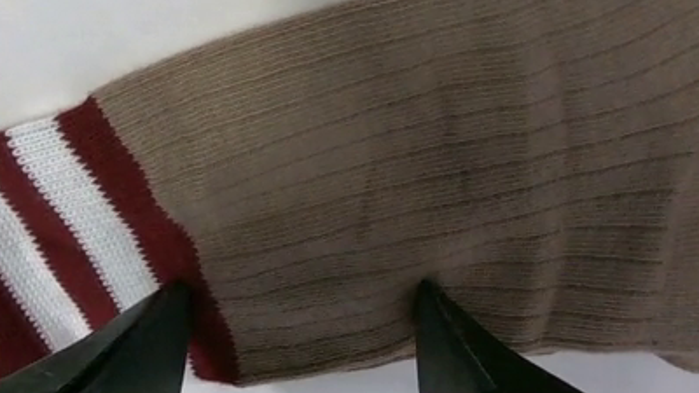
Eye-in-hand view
If a divider were set up midway between the maroon-and-white striped cuff at (27, 233) and the sock at (602, 133), which compartment would the maroon-and-white striped cuff at (27, 233) end up in, from the camera's view: right or left? left
Where should a robot be, left or right of the maroon-and-white striped cuff at (27, 233), to pull it away from the side edge of the picture it's nearest? right
